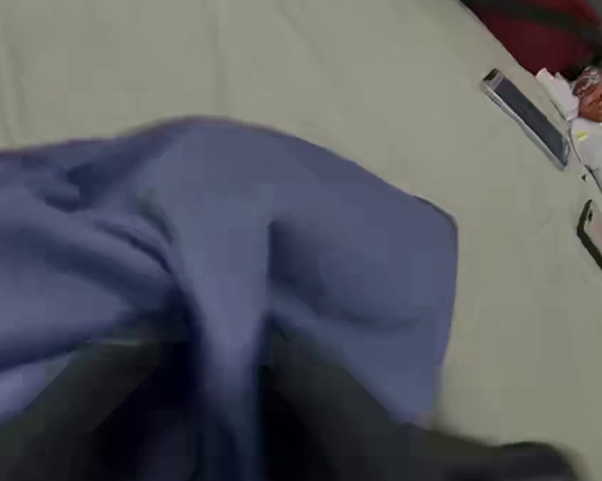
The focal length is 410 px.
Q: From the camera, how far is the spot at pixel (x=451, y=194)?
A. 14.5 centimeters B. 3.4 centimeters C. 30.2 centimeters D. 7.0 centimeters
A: C
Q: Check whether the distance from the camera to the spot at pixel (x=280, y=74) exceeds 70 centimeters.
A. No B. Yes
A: A
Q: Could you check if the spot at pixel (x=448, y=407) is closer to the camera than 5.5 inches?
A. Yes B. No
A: B
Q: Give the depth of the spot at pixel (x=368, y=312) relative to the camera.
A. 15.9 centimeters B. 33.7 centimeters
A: A
